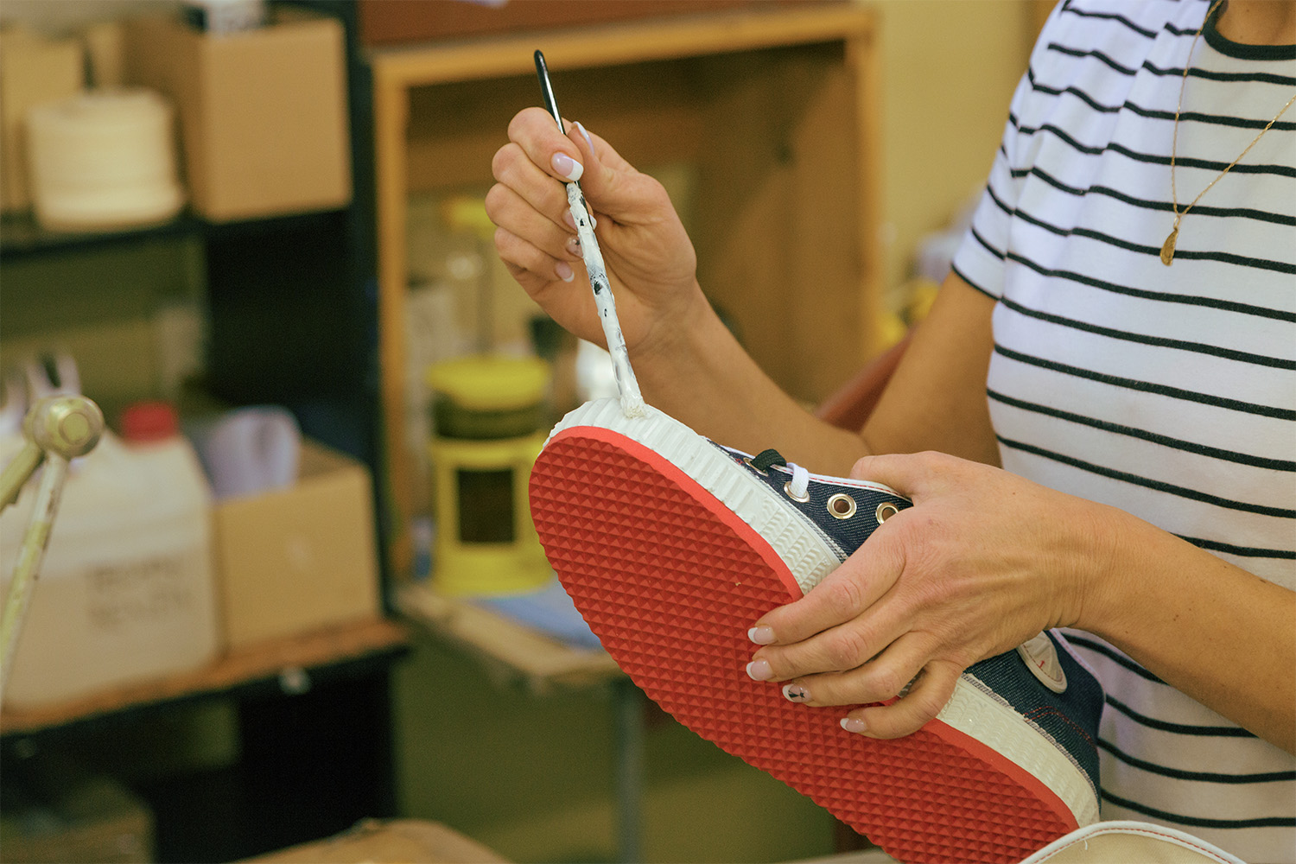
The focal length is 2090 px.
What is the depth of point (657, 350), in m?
0.990
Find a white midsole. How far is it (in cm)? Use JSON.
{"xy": [818, 566], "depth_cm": 85.4}
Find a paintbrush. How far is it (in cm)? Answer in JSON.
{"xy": [595, 269], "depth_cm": 88.0}
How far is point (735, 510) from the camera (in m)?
0.841
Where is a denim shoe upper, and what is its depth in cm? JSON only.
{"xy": [989, 672], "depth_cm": 88.6}
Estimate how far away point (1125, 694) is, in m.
0.981
